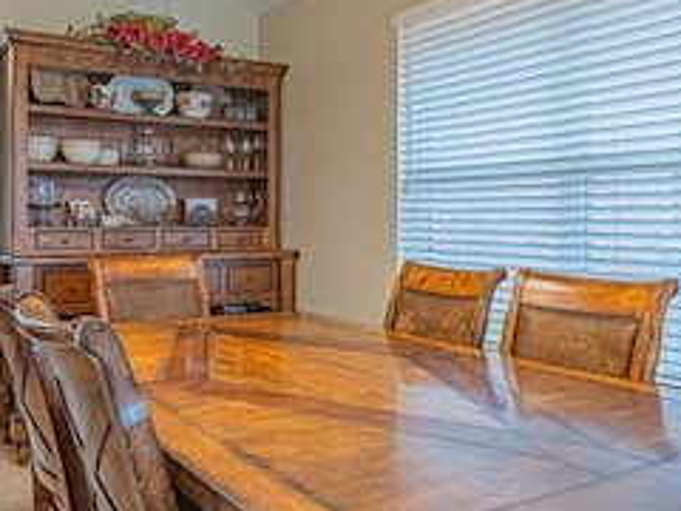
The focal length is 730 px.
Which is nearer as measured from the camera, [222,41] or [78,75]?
[78,75]

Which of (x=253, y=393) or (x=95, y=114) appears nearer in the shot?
(x=253, y=393)

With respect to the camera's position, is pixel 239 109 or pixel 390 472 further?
pixel 239 109

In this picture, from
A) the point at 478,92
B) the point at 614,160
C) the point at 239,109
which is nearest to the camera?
the point at 614,160

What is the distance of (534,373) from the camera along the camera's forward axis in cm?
186

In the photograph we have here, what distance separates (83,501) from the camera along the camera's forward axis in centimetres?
168

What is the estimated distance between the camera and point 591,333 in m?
1.99

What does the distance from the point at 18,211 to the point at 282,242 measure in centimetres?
154

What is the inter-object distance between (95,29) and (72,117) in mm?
491

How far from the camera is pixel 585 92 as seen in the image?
2637 mm

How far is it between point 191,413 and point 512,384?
75 cm

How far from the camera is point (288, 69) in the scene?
4.29 meters

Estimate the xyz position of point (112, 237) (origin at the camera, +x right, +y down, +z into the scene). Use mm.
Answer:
(-1216, -111, 3802)

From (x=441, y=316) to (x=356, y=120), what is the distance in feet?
5.42

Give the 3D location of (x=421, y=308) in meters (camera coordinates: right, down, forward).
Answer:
(0.27, 0.17, 2.51)

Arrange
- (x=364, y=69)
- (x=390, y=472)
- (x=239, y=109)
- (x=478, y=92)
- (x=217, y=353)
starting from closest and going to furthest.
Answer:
(x=390, y=472) → (x=217, y=353) → (x=478, y=92) → (x=364, y=69) → (x=239, y=109)

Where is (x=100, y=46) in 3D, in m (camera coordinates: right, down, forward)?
(-1.24, -1.08, 3.63)

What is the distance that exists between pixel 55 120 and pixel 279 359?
8.16ft

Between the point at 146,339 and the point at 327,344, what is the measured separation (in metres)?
0.56

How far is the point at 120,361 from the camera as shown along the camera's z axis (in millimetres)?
1026

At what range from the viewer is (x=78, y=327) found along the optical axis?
40.9 inches

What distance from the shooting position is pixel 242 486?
1.09 m

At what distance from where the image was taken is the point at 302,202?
14.0 feet
